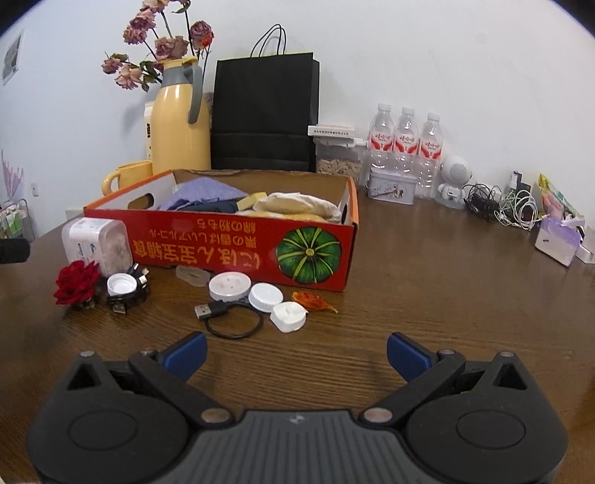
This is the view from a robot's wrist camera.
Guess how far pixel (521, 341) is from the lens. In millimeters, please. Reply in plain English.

Depth: 202 millimetres.

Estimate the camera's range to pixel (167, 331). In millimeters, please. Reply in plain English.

The camera is 205 millimetres from pixel (167, 331).

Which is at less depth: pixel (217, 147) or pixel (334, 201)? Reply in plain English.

Going with pixel (334, 201).

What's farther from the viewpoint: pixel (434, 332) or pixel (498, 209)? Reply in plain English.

pixel (498, 209)

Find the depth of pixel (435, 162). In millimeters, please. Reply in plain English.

Maybe 579 millimetres.

